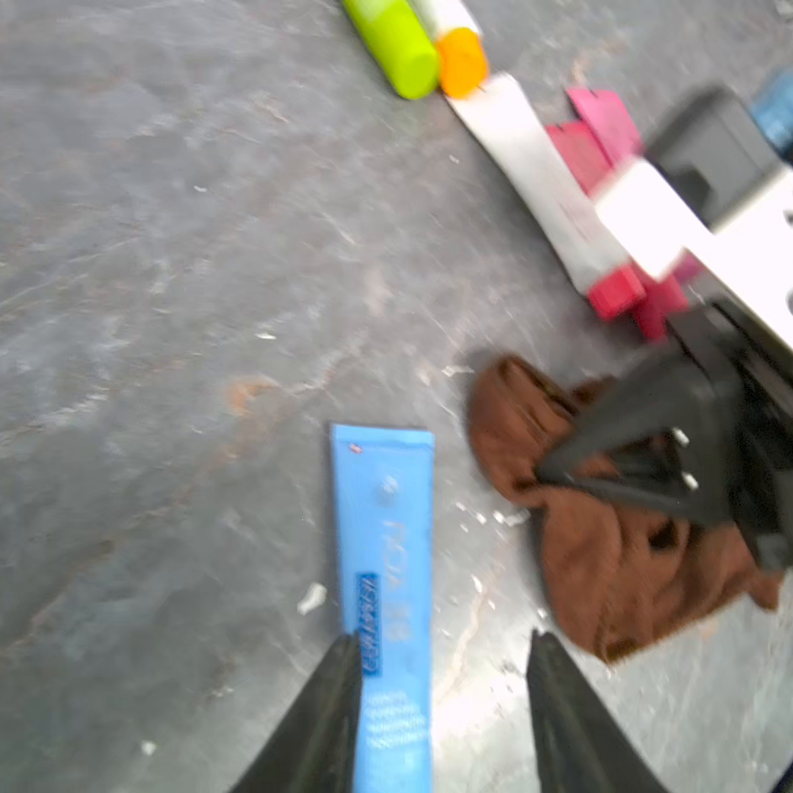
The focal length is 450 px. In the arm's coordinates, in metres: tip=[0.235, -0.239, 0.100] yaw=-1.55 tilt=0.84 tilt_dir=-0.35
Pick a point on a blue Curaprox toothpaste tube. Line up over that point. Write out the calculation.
Blue Curaprox toothpaste tube: pixel (383, 460)
Spot straight below the gripper: (363, 607)
Gap right in the image ≈ 0.008 m
Gap up in the image ≈ 0.053 m
Image right, in the arm's axes = (cos(yaw), sin(yaw)) = (cos(-1.55), sin(-1.55)) = (0.021, -1.000)
Image up, in the arm's axes = (-sin(yaw), cos(yaw)) = (1.000, 0.021)
Move = gap right · image right + gap up · image up = 0.008 · (0.021, -1.000) + 0.053 · (1.000, 0.021) = (0.053, -0.007) m
Goal = tip + move = (0.235, -0.239) + (0.053, -0.007) = (0.288, -0.246) m
Distance to move = √(0.053² + (-0.007)²) = 0.053 m
Lined up before moving (within 0.02 m)? 0.053 ≥ 0.02, so no
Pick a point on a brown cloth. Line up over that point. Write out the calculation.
Brown cloth: pixel (639, 571)
Spot straight below the gripper: (363, 607)
Gap right in the image ≈ 0.123 m
Gap up in the image ≈ 0.009 m
Image right, in the arm's axes = (cos(yaw), sin(yaw)) = (cos(-1.55), sin(-1.55)) = (0.021, -1.000)
Image up, in the arm's axes = (-sin(yaw), cos(yaw)) = (1.000, 0.021)
Move = gap right · image right + gap up · image up = 0.123 · (0.021, -1.000) + 0.009 · (1.000, 0.021) = (0.012, -0.123) m
Goal = tip + move = (0.235, -0.239) + (0.012, -0.123) = (0.247, -0.362) m
Distance to move = √(0.012² + (-0.123)²) = 0.124 m
Lined up before moving (within 0.02 m)? 0.124 ≥ 0.02, so no
